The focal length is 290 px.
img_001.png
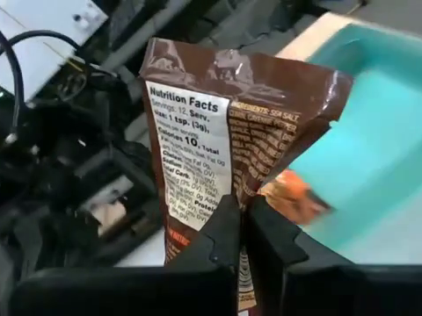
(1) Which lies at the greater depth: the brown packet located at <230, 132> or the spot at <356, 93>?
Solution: the spot at <356, 93>
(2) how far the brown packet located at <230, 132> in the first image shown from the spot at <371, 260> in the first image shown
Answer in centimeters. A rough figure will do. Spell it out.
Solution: twenty-two centimetres
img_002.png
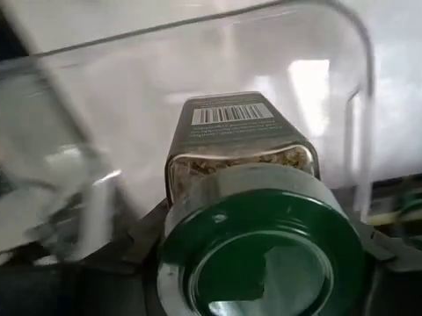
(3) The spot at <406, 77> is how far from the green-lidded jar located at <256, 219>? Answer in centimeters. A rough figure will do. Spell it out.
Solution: twenty-two centimetres
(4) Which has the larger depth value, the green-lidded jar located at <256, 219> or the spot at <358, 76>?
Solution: the spot at <358, 76>
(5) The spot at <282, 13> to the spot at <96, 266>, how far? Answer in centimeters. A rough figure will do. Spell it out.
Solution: twenty-two centimetres
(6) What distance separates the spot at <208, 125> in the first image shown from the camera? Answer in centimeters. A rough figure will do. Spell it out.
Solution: ten centimetres
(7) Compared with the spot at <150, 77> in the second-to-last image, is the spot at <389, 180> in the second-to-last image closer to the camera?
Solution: no
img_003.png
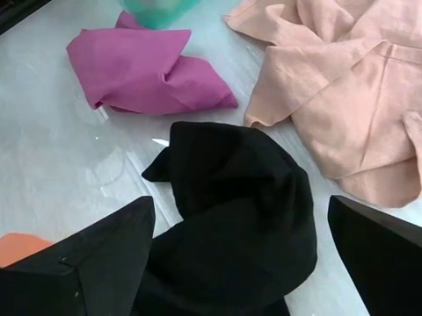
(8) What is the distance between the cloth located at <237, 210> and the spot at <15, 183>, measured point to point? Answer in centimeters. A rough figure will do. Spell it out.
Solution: thirty centimetres
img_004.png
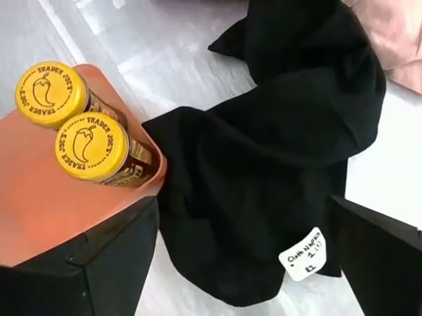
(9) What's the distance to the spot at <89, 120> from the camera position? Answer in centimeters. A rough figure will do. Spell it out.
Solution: twenty-one centimetres
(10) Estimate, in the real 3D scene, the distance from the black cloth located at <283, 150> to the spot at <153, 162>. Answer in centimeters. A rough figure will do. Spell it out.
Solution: twelve centimetres
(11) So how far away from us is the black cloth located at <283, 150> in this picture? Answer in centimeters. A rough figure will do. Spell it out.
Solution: twenty-six centimetres
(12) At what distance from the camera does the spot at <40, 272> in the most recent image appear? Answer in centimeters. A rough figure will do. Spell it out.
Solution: five centimetres
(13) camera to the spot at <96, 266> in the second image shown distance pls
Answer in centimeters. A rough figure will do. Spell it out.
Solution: six centimetres
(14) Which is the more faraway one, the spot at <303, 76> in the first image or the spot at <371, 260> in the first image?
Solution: the spot at <371, 260> in the first image
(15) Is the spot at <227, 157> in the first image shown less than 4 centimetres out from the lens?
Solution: no
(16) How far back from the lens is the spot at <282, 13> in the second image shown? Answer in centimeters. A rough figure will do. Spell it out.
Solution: twenty-two centimetres
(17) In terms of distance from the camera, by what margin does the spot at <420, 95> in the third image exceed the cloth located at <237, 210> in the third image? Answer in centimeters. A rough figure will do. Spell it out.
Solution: four centimetres
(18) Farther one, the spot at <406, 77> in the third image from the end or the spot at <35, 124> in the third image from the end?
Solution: the spot at <35, 124> in the third image from the end
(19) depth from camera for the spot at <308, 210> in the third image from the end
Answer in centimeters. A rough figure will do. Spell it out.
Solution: six centimetres
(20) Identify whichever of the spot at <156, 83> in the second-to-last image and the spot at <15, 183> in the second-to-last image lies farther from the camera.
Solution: the spot at <15, 183> in the second-to-last image
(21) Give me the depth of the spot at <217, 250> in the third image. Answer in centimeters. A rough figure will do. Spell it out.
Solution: twenty-four centimetres
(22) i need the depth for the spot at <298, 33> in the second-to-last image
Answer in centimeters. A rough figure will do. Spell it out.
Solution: thirty-one centimetres
